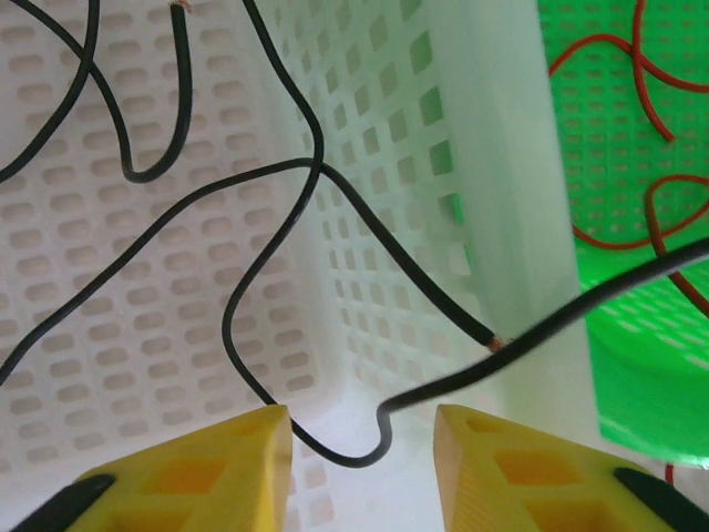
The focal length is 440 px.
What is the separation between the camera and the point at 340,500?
183 millimetres

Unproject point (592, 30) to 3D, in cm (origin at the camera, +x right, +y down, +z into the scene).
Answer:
(9.9, -9.8, 18.1)

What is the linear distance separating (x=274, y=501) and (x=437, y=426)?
35 mm

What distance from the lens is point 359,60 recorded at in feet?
0.340

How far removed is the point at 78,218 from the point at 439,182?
0.129 meters

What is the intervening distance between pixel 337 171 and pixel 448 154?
0.182 feet

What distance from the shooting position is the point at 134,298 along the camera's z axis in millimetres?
155

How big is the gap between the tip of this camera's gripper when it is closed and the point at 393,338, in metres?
0.035

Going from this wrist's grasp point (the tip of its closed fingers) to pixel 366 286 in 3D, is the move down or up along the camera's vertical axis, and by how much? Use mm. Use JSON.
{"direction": "up", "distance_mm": 29}

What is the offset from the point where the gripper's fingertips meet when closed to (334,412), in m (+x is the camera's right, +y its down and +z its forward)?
(-0.010, 0.024, 0.080)

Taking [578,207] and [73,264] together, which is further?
[578,207]

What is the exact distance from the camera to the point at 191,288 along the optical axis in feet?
0.518

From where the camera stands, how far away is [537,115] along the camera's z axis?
0.074m

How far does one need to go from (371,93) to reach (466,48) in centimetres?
3.3

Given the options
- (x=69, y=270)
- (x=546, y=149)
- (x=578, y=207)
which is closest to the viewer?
(x=546, y=149)

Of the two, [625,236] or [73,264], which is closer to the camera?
[73,264]

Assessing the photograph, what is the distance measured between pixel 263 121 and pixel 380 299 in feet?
0.266

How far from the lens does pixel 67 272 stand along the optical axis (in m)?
0.150

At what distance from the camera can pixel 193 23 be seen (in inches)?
5.94

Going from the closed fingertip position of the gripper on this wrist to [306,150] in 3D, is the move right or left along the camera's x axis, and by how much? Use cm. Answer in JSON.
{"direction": "left", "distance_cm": 1.9}

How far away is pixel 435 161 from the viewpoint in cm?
8.7

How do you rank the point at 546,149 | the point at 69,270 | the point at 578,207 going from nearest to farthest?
the point at 546,149, the point at 69,270, the point at 578,207

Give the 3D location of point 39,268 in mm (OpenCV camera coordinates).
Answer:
(-109, 1, 148)

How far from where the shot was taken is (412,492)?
0.189 m

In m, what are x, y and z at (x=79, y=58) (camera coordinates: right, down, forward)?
(-0.093, -0.070, 0.145)

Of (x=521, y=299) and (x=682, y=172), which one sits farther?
(x=682, y=172)

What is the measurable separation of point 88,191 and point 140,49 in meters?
0.052
